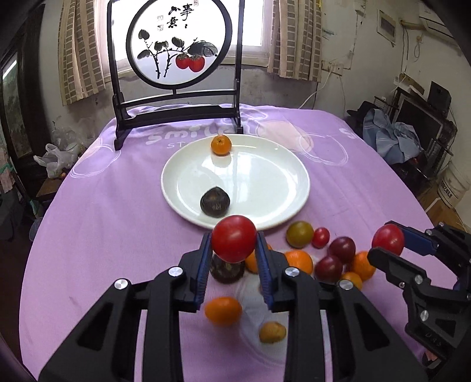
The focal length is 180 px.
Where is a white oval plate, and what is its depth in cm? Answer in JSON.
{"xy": [294, 176], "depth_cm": 32.4}
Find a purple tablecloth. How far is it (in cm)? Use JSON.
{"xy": [102, 223], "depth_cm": 24.4}
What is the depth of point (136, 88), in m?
0.86
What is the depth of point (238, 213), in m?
0.27
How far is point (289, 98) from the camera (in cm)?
105.2
